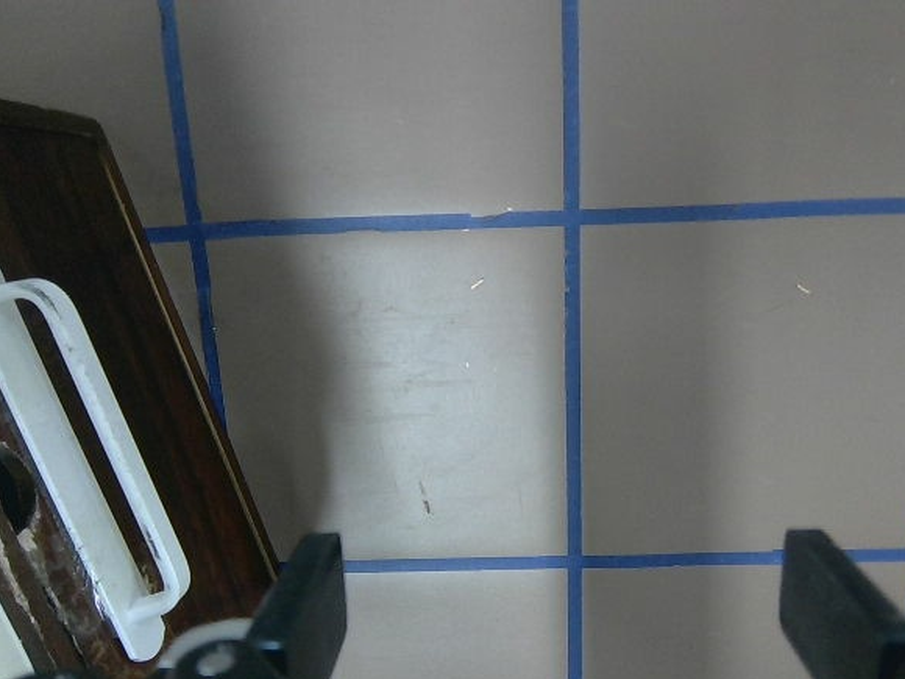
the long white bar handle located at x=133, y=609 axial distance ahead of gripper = 15.9 cm
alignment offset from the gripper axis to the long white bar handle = left: 19.1 cm; down: 10.8 cm
